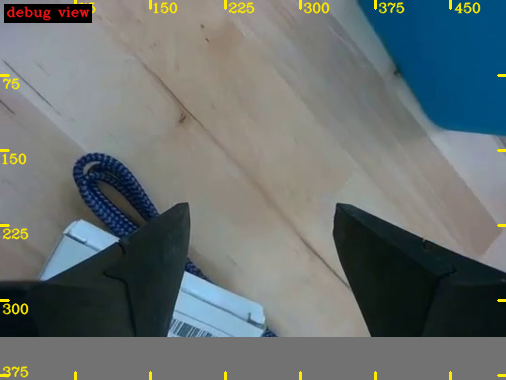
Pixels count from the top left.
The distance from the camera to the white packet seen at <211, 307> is 4.6 inches.
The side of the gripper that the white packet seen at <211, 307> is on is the left.
